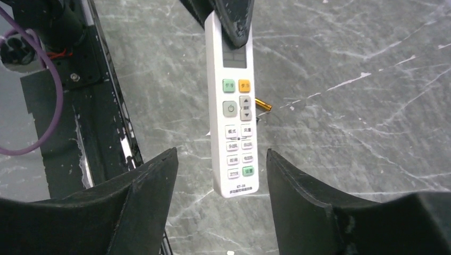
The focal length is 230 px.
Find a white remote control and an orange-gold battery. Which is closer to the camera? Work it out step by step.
White remote control: pixel (229, 63), depth ≈ 18.1 cm
Orange-gold battery: pixel (265, 105), depth ≈ 38.0 cm
Depths: 18.1 < 38.0
Closer: white remote control
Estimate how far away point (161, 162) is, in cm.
11.8
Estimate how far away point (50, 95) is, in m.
0.355
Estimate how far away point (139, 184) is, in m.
0.090
